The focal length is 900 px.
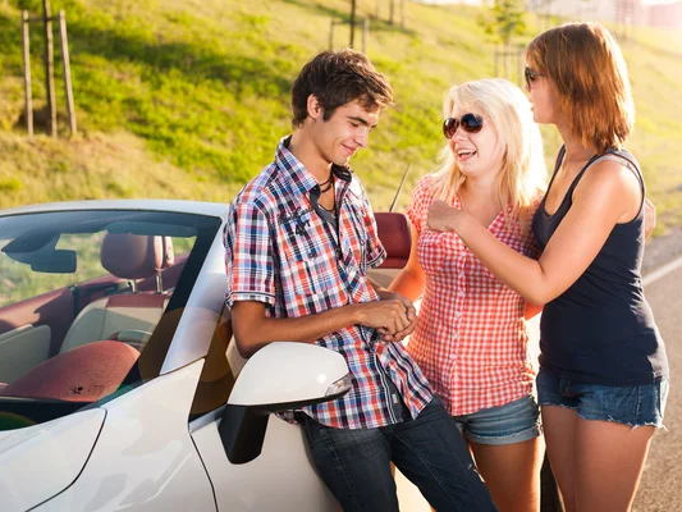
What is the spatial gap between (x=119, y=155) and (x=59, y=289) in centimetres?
1570

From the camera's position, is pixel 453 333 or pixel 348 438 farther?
pixel 453 333

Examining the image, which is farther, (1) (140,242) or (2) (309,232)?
(1) (140,242)

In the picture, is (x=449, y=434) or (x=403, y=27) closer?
(x=449, y=434)

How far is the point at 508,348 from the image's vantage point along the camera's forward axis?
109 inches

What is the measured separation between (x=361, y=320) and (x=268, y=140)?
20.5 metres

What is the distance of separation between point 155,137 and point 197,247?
18.2 meters

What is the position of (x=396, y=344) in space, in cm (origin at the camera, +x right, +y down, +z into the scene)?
(16, 25, 253)

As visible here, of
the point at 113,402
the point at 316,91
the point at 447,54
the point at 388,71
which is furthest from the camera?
the point at 447,54

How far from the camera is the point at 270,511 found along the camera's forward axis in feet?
7.20

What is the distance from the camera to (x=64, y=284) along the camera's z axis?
310 centimetres

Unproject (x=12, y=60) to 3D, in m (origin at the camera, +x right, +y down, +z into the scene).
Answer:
(-7.65, -4.54, 20.94)

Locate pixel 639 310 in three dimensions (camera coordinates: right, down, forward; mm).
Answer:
(821, 150, 2455)

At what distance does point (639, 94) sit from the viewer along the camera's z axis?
51357 mm

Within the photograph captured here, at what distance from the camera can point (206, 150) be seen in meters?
20.4

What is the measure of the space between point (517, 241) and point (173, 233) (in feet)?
3.55

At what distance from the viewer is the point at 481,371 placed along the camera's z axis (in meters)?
2.71

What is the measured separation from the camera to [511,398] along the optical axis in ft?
8.95

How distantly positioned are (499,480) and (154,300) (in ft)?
3.91

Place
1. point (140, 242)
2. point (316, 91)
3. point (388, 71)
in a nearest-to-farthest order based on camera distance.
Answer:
1. point (316, 91)
2. point (140, 242)
3. point (388, 71)

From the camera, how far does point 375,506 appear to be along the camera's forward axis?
2247mm

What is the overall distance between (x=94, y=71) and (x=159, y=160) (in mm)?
4763

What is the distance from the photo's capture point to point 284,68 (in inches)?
1097
